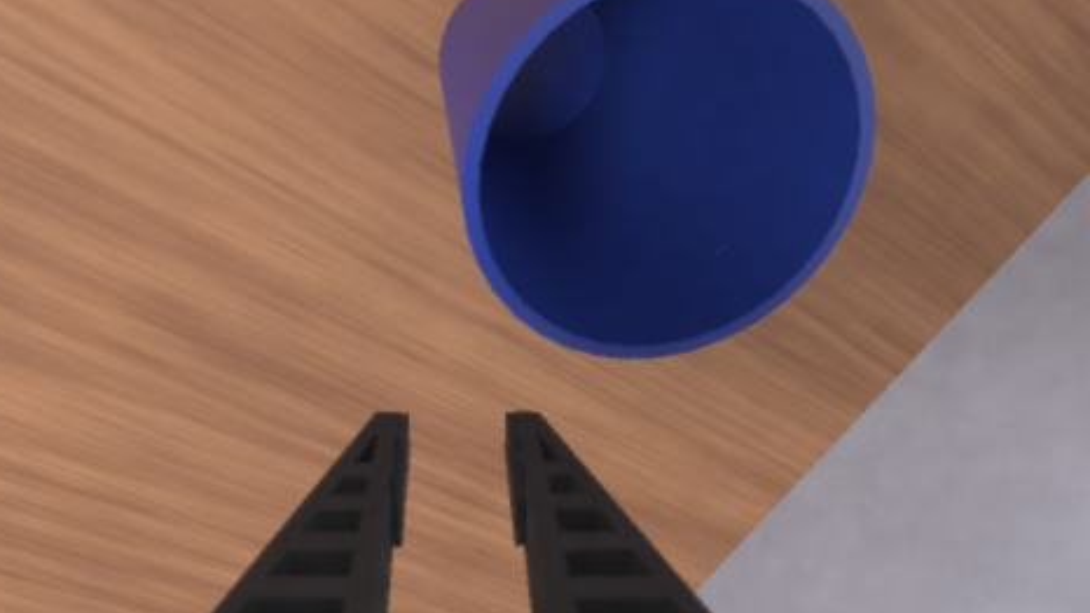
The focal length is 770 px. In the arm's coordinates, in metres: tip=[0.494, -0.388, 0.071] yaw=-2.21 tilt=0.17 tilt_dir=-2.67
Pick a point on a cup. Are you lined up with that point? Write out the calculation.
Cup: pixel (653, 143)
Going straight down, the gripper lands at: (397, 203)
Error right in the picture ≈ 0.066 m
Error up in the picture ≈ 0.030 m
Picture right, in the arm's axes = (cos(yaw), sin(yaw)) = (cos(-2.21), sin(-2.21)) = (-0.597, -0.803)
Picture up, in the arm's axes = (-sin(yaw), cos(yaw)) = (0.803, -0.597)
Move = error right × picture right + error up × picture up = 0.066 × (-0.597, -0.803) + 0.030 × (0.803, -0.597) = (-0.015, -0.071) m
Target = tip + move = (0.494, -0.388) + (-0.015, -0.071) = (0.479, -0.459) m
Distance to move = √((-0.015)² + (-0.071)²) = 0.073 m
Lined up (within 0.02 m)? 0.073 ≥ 0.02, so no
